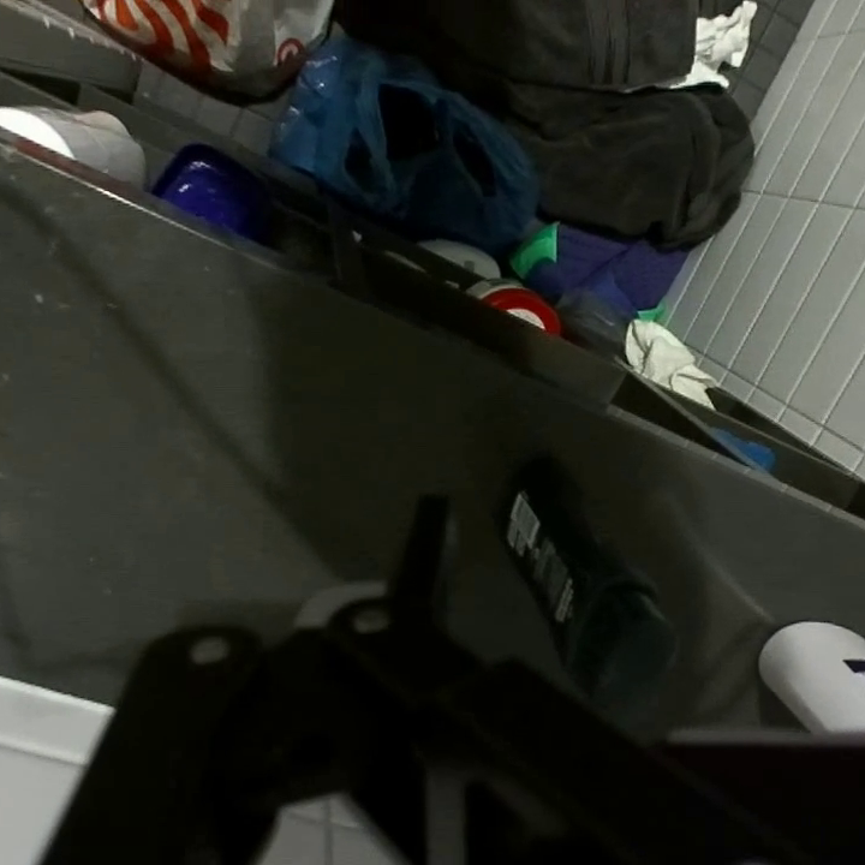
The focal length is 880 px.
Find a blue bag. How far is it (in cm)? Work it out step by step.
Location: (465, 194)
Edges: (295, 88), (534, 207)
Apparent size = sqrt((534 - 295)^2 + (207 - 88)^2) = 267 px
Real size ≈ 33.7 cm
Distance = focal length * real size / apparent size = 880 * 33.7 / 267 = 111.1 cm
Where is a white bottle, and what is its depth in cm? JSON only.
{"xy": [834, 680], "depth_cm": 42.3}
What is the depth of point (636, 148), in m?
1.220
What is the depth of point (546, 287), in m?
1.289
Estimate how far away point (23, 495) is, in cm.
35.3
